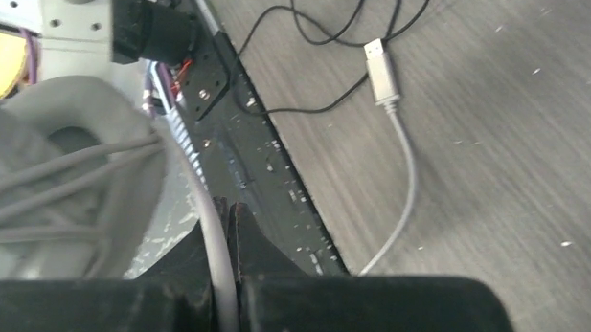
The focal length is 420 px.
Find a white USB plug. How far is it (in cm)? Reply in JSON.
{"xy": [378, 65], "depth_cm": 29.7}
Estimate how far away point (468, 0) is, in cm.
26.1
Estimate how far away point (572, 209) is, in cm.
21.4
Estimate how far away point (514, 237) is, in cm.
23.2
